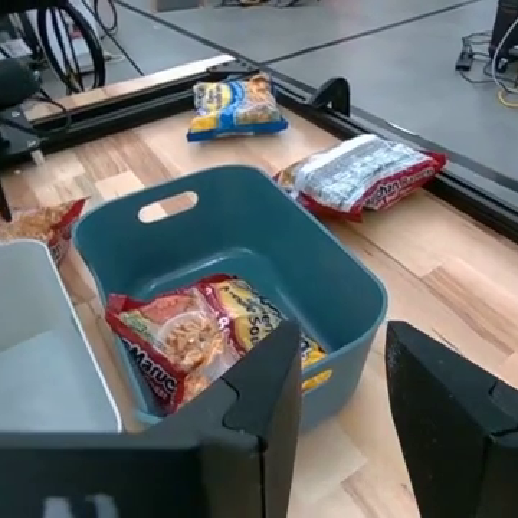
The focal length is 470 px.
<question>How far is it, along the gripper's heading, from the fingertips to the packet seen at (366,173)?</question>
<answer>0.337 meters from the fingertips.</answer>
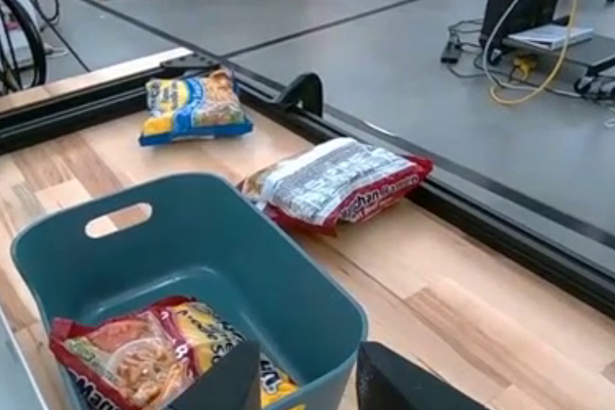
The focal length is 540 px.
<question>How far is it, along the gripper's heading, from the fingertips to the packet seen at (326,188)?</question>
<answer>0.328 meters from the fingertips.</answer>
